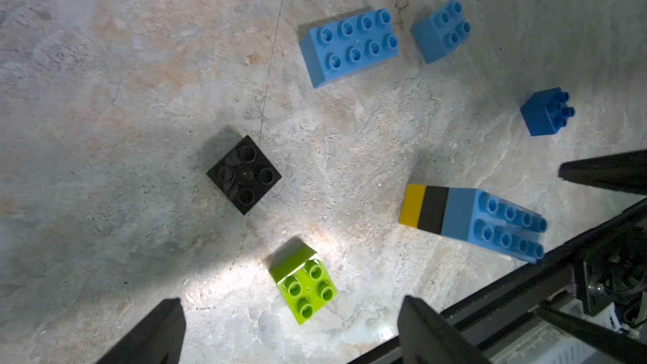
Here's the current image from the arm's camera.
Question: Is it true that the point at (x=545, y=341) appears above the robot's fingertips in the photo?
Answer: Nope

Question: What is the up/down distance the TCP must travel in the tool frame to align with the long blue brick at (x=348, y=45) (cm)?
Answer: up by 8.1

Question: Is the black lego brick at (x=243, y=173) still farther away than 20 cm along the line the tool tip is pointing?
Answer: Nope

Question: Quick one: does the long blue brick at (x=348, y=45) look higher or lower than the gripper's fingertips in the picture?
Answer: Higher

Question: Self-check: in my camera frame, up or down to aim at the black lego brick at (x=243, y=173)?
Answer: up

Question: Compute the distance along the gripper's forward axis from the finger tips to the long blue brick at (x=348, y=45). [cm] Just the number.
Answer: 12.1

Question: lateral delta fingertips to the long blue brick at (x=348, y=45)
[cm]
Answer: right by 3.9

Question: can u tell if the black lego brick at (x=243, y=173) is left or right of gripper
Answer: left

